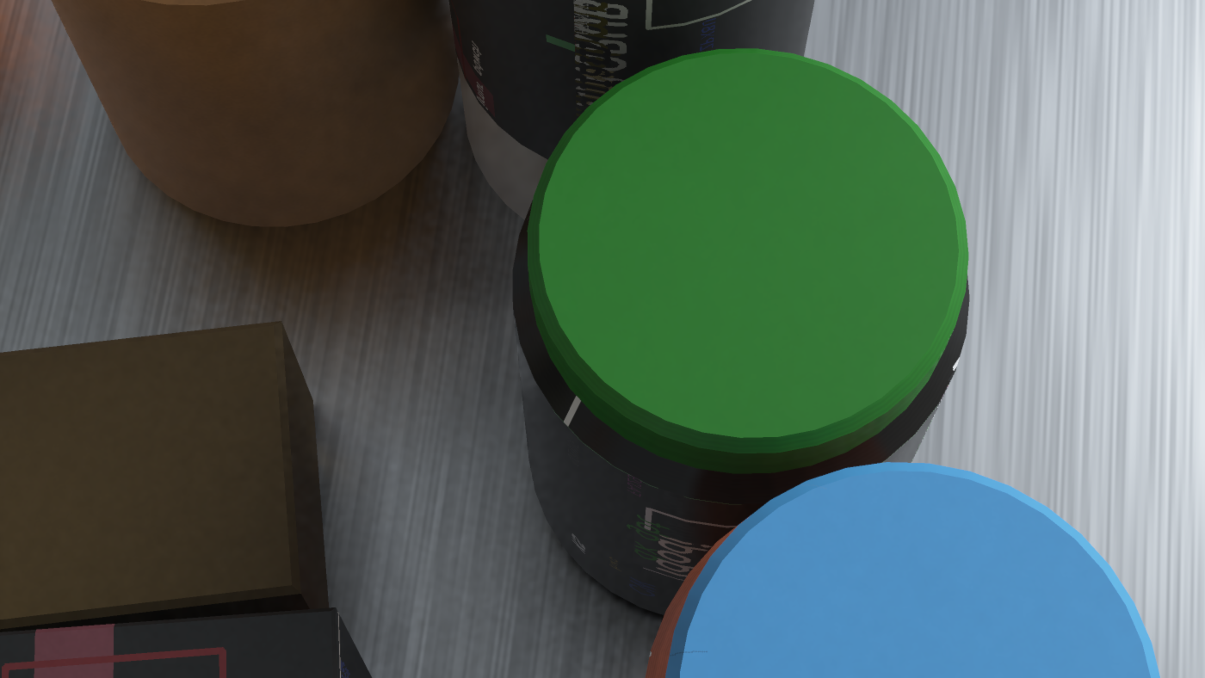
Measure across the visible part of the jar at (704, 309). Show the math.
True span ≈ 9.2 cm
Endpoints: (525, 420), (943, 162)
Apparent span = √((943 - 525)² + (420 - 162)²) = 491 px
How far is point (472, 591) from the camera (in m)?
0.433
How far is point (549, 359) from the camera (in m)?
0.347
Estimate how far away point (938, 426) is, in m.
0.446
